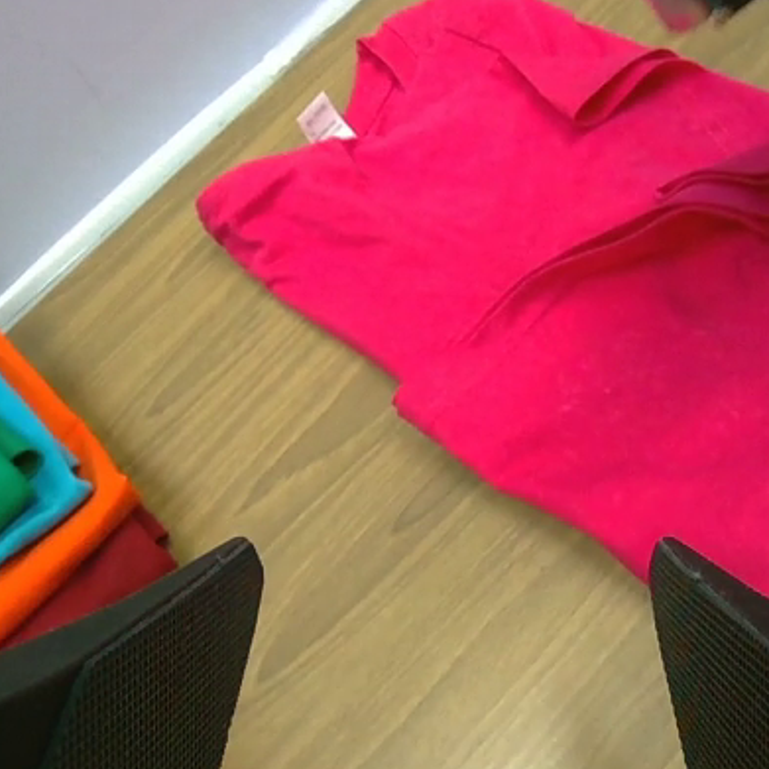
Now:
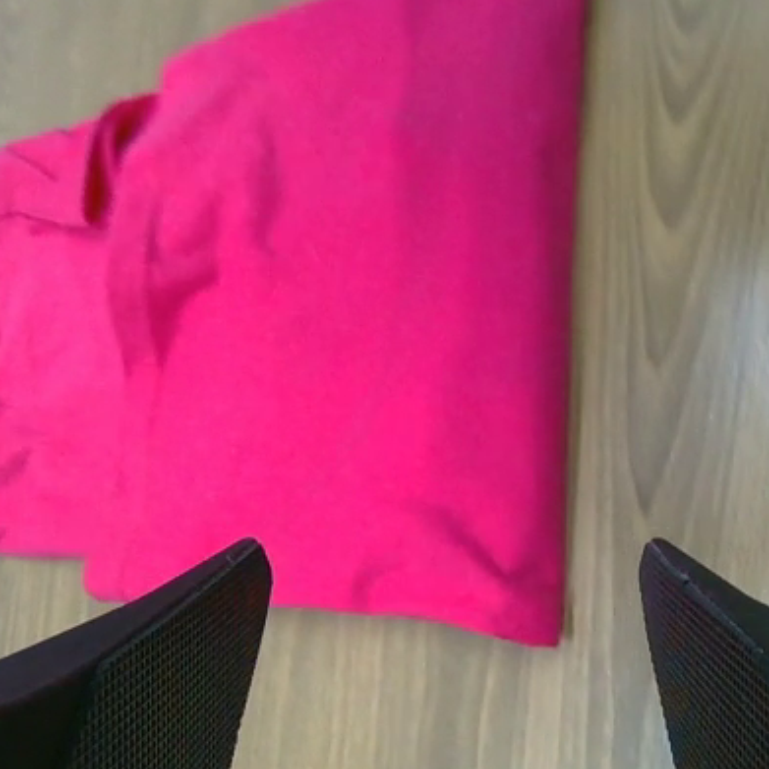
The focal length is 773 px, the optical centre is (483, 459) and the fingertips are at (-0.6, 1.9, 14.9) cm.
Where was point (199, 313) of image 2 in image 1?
[648, 272]
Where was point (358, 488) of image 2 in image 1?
[701, 495]
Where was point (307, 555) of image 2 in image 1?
[624, 511]
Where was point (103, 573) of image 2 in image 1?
[425, 400]
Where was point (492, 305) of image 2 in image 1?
out of view
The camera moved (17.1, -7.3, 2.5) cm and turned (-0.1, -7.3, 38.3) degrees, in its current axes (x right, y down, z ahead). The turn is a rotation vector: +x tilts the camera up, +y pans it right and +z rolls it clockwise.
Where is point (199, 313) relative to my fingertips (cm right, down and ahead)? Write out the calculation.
Same point in image 1: (648, 272)
Lens distortion: small
With the camera's turn undone = (648, 272) rotated by (0.1, 7.3, -38.3) degrees = (589, 171)
Disparity in x = 589 - 199 = 390 px
Pixels from centre = 589 - 483 = 106 px
Depth = (focal length * move right - pixels from centre * move ahead) / disparity = (773 * 17.1 - 106 * 2.5) / 390 = (13218.3 - 265) / 390 = 12953.3 / 390 = 33.2 cm
Right of the camera = (x - centre x) * depth / focal length = (199 - 483) * 33.2 / 773 = -12.2 cm
Down from the camera = (y - centre y) * depth / focal length = (313 - 459) * 33.2 / 773 = -6.3 cm
Offset = (right, down, depth) - fingertips = (-12.2, -6.3, 33.2) - (-0.6, 1.9, 14.9) = (-11.6, -8.2, 18.3) cm
Between the fingers? no
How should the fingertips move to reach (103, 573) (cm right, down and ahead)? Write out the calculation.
Same point in image 1: (425, 400)
Lens distortion: small
With the camera's turn undone = (425, 400) rotated by (0.1, 7.3, -38.3) degrees = (492, 416)
Disparity in x = 492 - 103 = 389 px
Pixels from centre = 492 - 483 = 9 px
Depth = (focal length * move right - pixels from centre * move ahead) / disparity = (773 * 17.1 - 9 * 2.5) / 389 = (13218.3 - 22.5) / 389 = 13195.8 / 389 = 33.9 cm
Right of the camera = (x - centre x) * depth / focal length = (103 - 483) * 33.9 / 773 = -16.7 cm
Down from the camera = (y - centre y) * depth / focal length = (573 - 459) * 33.9 / 773 = 5.0 cm
Offset = (right, down, depth) - fingertips = (-16.7, 5.0, 33.9) - (-0.6, 1.9, 14.9) = (-16.1, 3.1, 19.0) cm
Between the fingers? no
